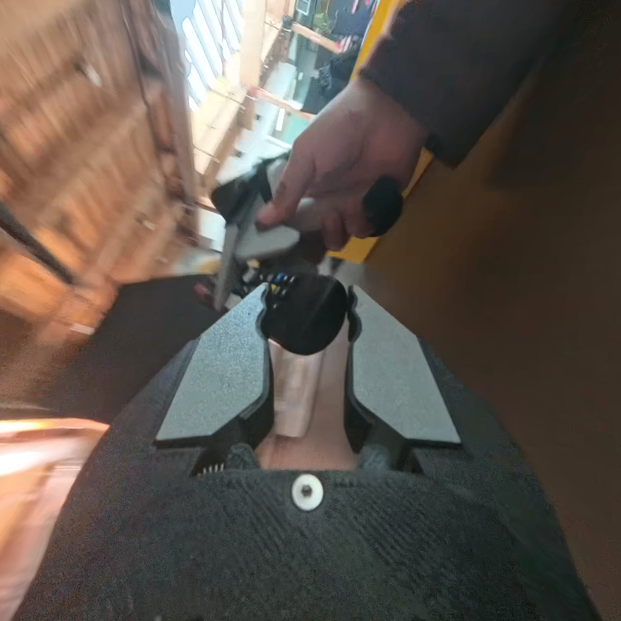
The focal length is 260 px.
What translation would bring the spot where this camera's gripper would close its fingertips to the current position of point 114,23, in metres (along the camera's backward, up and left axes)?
(-2.877, 3.327, 2.281)

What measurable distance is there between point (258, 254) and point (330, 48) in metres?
6.685

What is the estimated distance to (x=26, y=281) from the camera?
9.968ft

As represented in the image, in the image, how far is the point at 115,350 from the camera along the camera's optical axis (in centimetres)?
48.0

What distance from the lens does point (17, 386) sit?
3132mm

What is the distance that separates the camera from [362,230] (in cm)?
20.9

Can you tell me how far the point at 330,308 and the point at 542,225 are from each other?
5.04 inches

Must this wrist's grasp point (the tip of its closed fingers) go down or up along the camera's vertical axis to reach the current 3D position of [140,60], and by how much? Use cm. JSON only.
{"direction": "up", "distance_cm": 346.0}

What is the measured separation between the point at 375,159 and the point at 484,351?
14.9cm

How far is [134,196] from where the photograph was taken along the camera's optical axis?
14.533 feet

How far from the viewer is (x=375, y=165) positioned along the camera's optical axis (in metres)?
0.191

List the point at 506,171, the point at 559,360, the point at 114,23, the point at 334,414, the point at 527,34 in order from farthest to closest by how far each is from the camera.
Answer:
1. the point at 114,23
2. the point at 334,414
3. the point at 506,171
4. the point at 527,34
5. the point at 559,360

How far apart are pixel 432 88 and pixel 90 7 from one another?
4.586 m

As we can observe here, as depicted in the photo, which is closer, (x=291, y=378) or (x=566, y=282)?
(x=566, y=282)

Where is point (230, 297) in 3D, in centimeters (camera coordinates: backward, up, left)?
(-19.1, 1.0, 5.9)

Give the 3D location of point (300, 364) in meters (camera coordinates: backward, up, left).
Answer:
(-0.520, -0.108, 0.020)

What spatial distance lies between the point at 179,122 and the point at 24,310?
3.625m

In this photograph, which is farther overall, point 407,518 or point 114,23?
point 114,23

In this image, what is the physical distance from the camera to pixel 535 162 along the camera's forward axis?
0.524 feet

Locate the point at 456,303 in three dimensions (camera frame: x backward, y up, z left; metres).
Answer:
(-0.187, 0.005, -0.105)

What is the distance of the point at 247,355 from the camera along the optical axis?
8.7 centimetres

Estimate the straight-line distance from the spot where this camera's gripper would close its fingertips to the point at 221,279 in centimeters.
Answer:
7.1

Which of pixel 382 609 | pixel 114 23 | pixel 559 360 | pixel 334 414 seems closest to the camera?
pixel 382 609

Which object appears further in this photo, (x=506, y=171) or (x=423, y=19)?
(x=506, y=171)

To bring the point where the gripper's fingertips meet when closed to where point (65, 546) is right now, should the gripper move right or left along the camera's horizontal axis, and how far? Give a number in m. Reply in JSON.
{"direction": "left", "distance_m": 0.043}

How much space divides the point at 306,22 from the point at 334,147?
7.035 metres

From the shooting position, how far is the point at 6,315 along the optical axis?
293.6 cm
